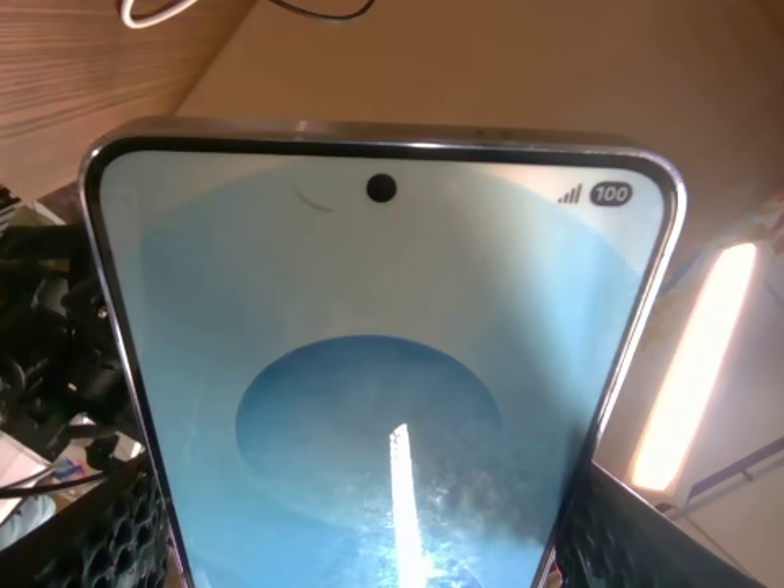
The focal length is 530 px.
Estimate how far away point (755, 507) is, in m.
2.095
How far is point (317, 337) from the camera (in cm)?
7.3
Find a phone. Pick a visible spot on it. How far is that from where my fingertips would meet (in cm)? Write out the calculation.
Where the fingertips would meet: pixel (360, 483), depth ≈ 9.5 cm
Phone: pixel (381, 283), depth ≈ 6.9 cm
Ahead = object depth − fingertip depth = 6.9 − 9.5 = -2.6 cm
Right of the fingertips ≈ 0.3 cm
Down from the fingertips ≈ -3.5 cm
Distance = √(ahead² + right² + down²) = √((-2.6)² + 0.3² + (-3.5)²) = 4.4 cm
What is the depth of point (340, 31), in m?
0.774
